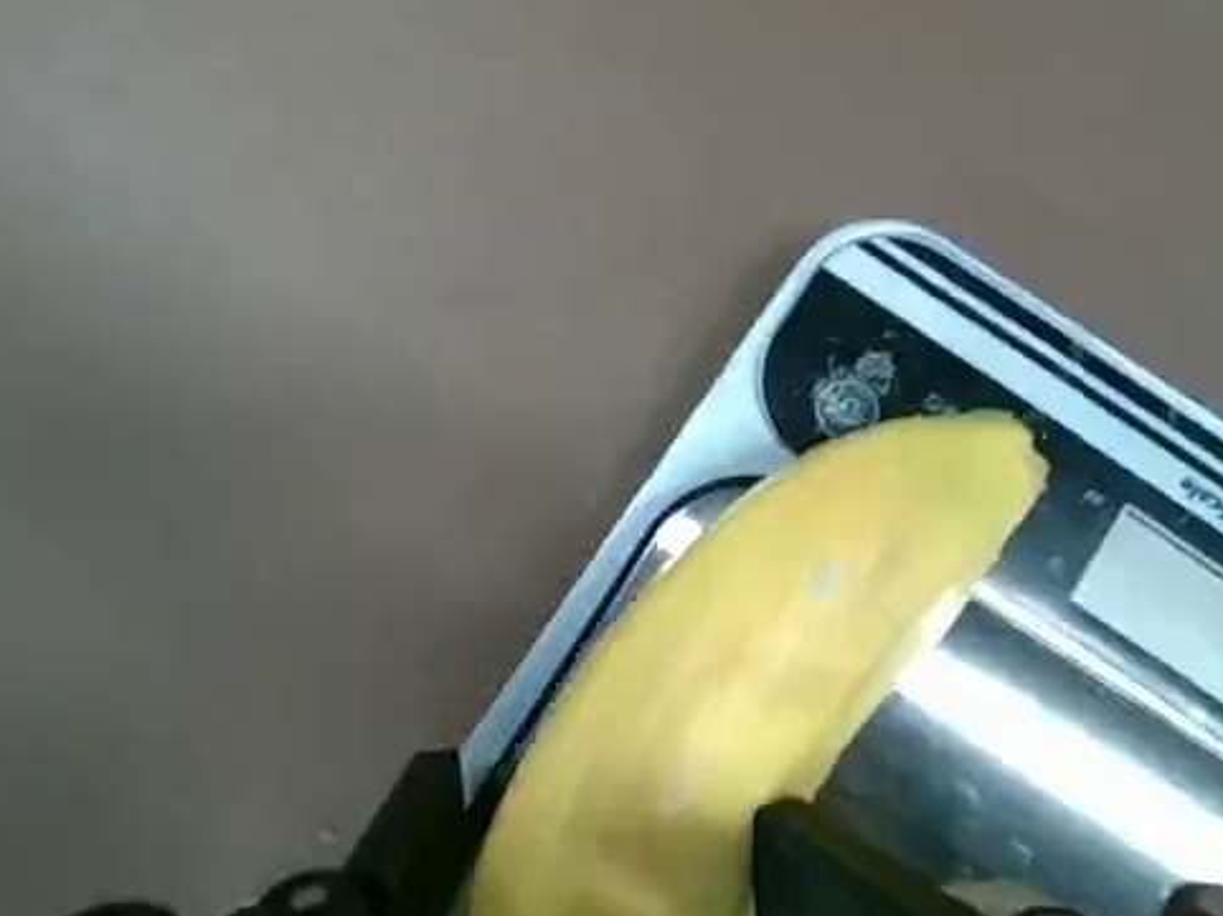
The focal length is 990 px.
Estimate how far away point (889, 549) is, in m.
0.134
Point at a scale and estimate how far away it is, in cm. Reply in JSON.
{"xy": [1188, 595], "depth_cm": 17.7}
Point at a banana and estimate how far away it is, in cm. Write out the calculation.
Pixel: (752, 693)
Edges: (589, 656), (819, 786)
Size in the image = sqrt((819 - 589)^2 + (786 - 656)^2) = 264 px
Physical size: about 3.6 cm
Distance from the camera = focal length * physical size / size in the image = 990 * 3.6 / 264 = 13.5 cm
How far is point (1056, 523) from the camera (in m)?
0.177
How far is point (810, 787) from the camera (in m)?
0.136
